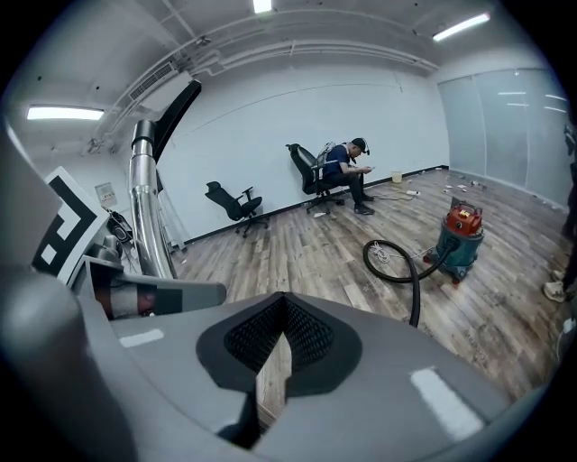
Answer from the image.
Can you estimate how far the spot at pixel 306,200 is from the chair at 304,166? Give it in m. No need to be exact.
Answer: 0.8
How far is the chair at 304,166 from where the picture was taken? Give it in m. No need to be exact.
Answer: 2.0
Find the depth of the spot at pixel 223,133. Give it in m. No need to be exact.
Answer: 2.1
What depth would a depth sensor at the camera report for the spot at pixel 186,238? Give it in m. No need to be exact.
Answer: 2.8
